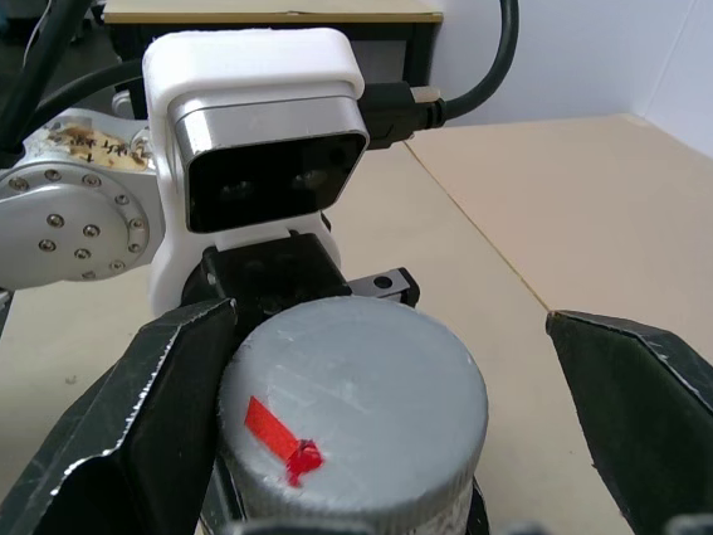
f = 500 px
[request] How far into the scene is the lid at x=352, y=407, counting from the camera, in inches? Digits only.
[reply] 3
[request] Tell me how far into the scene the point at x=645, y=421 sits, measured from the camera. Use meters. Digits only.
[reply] 0.07
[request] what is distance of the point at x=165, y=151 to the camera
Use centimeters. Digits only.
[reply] 12
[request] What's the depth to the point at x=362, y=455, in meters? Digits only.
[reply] 0.07
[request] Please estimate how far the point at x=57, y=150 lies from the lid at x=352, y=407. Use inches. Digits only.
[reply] 6
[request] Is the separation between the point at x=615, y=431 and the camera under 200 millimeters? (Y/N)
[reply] Y
